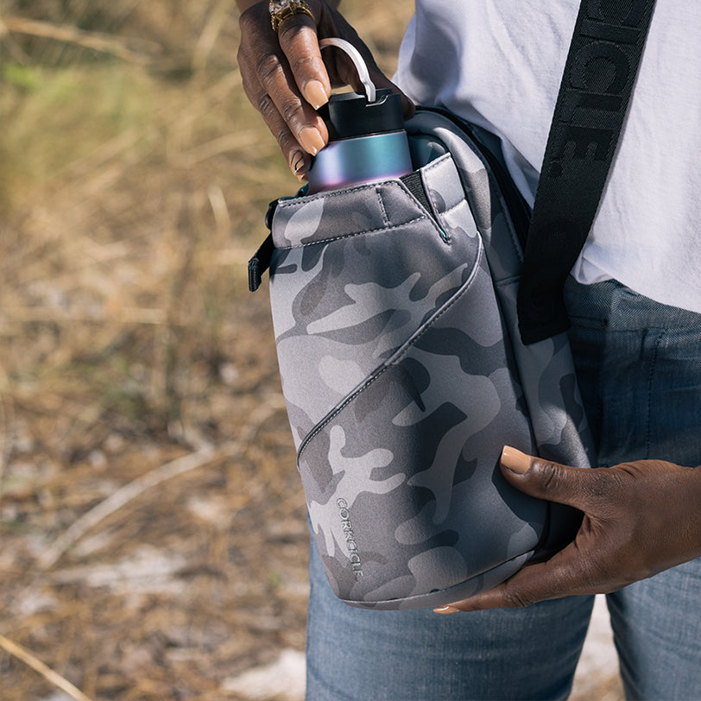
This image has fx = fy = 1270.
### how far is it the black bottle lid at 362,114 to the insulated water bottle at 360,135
13 mm

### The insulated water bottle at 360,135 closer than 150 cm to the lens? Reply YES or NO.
YES

